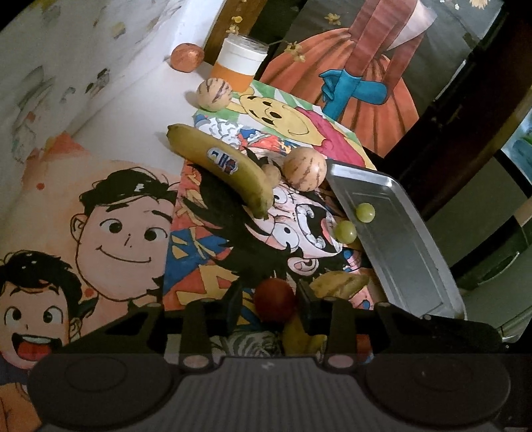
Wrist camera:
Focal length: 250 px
Query: In a camera coordinate system whose z axis points into the scene, would the dark red round fruit near <274, 299> sit at a lower z than the tan striped fruit near <303, 165>?
Result: yes
Query: Assuming the dark red round fruit near <274, 299> and the tan striped fruit near <303, 165> were identical in real size, which would cover fewer pixels, the dark red round fruit near <274, 299> or the tan striped fruit near <303, 165>?
Result: the tan striped fruit
Query: If a waterline drawn on the image rose steadily from its bottom edge, which of the tan striped fruit near <303, 165> or the dark red round fruit near <274, 299> would it reach last?
Result: the tan striped fruit
Query: If this photo were rotated a quarter turn clockwise, which part would the metal tray near <412, 272> end up in, top or bottom?
Result: bottom
